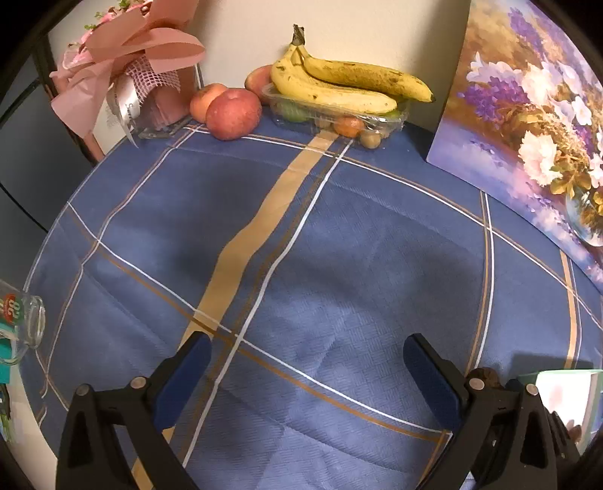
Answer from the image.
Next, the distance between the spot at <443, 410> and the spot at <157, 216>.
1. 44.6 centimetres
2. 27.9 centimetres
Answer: 2
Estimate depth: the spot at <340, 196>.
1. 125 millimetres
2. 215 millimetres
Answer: 2
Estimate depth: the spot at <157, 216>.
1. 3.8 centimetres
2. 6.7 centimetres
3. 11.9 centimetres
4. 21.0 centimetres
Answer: 4
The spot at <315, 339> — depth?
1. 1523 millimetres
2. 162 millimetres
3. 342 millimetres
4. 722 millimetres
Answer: 2
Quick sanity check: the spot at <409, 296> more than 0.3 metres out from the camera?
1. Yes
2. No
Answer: 2
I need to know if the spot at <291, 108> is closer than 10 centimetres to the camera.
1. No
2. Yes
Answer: 1
